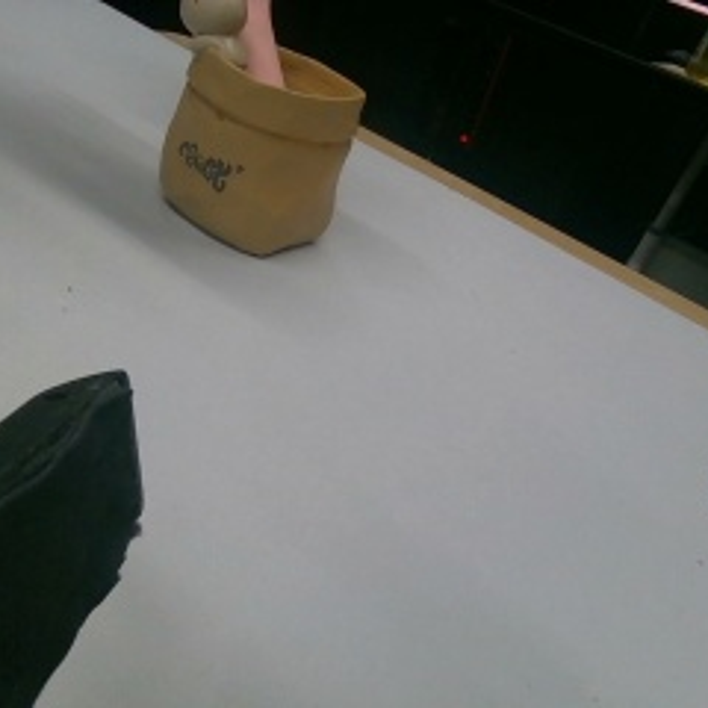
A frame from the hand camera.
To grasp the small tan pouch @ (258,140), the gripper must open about 76 mm.
